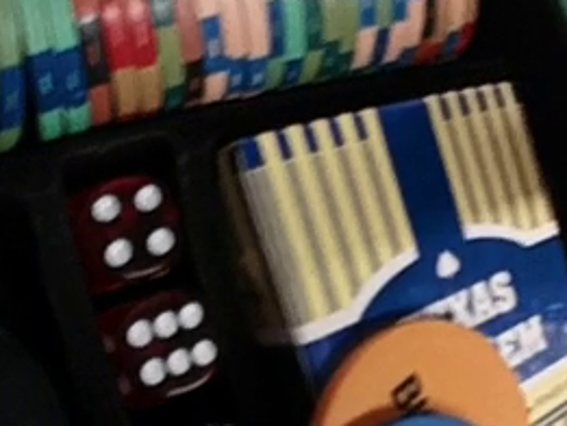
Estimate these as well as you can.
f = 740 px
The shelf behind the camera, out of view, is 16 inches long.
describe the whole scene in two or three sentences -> A black tray or case holds a row of multicoloured chips along the top and two dark red dice with white pips on the left. On the right is a blue and yellow-striped box with white lettering, partly covered by an orange disc. The image is a bit blurry.
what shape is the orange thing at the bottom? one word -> Round
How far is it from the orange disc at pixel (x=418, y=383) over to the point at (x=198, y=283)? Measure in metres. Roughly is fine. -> roughly 0.04 metres
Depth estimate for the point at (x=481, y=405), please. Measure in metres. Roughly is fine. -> roughly 0.12 metres
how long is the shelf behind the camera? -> The shelf behind the camera is 16 inches long.
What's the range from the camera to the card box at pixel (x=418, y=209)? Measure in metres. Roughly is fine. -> roughly 0.13 metres
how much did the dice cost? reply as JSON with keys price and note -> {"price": null, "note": "can't tell the price from the photo"}
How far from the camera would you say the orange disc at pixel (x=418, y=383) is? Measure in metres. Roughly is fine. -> roughly 0.12 metres
